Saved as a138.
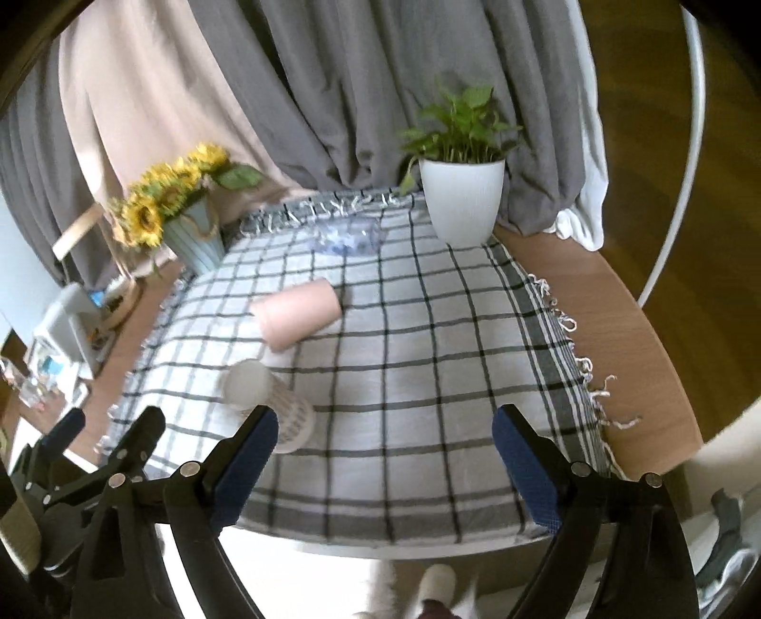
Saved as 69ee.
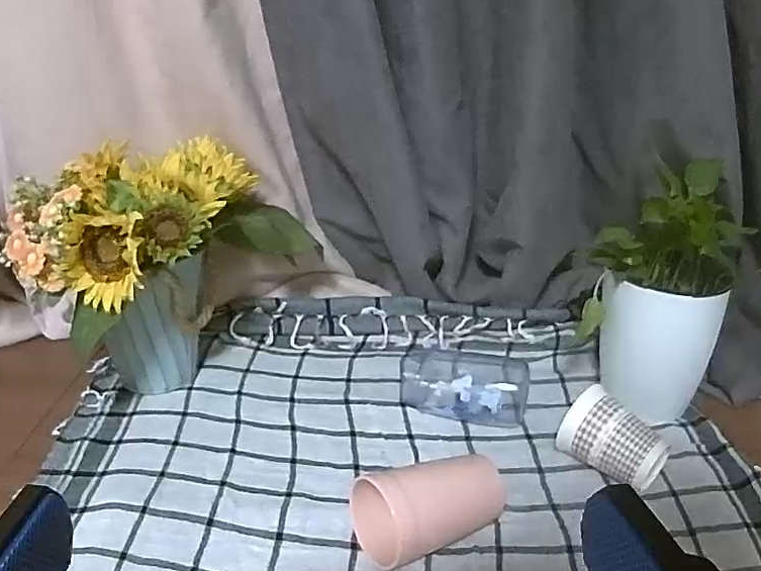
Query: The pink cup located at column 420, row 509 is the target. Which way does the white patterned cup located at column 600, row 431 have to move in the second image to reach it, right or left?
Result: left
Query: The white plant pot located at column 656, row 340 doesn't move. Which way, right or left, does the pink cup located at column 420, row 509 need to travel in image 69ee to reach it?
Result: right
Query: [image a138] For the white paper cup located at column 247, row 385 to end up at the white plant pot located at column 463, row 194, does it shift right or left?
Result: right
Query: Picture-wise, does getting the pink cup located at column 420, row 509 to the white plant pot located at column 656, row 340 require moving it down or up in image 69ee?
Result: up
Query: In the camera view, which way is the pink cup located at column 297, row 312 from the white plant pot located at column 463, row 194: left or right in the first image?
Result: left
